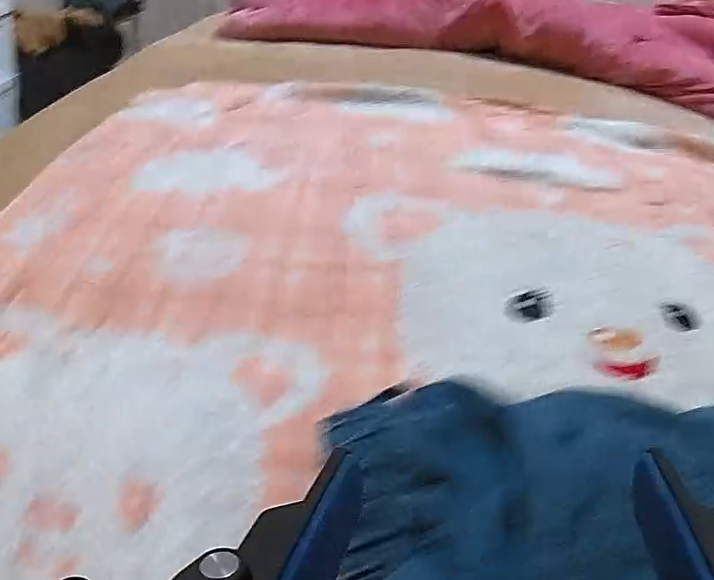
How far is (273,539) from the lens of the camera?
0.280 feet

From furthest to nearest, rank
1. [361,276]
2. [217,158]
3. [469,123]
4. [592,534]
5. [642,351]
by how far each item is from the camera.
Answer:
[469,123], [217,158], [361,276], [642,351], [592,534]

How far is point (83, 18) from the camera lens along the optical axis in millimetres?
1460

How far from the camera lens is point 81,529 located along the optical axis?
209 mm

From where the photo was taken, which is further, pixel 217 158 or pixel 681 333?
pixel 217 158

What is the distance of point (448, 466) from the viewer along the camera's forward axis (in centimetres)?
19.9

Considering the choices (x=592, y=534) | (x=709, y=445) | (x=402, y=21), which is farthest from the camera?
(x=402, y=21)

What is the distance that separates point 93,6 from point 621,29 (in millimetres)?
1952

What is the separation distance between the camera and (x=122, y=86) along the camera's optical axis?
75.9 cm

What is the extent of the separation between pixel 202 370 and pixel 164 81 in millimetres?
634

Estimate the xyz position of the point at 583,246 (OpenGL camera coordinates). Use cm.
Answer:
(18.2, 3.7, -41.3)

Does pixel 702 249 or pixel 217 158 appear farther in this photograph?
pixel 217 158

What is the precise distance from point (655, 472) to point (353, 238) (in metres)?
0.33

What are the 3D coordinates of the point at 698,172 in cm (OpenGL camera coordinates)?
(41.3, 15.6, -56.5)

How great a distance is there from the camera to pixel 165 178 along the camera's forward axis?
18.98 inches

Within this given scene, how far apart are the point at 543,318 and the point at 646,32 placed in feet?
3.11

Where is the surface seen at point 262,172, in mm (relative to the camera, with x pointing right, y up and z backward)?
(-90, 108, -492)

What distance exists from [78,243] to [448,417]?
33.1 centimetres

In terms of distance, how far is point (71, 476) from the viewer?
23.1cm

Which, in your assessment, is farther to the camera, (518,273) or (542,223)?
(542,223)

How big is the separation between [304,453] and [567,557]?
0.13 m

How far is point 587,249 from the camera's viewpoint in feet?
1.35

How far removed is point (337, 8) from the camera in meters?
1.00
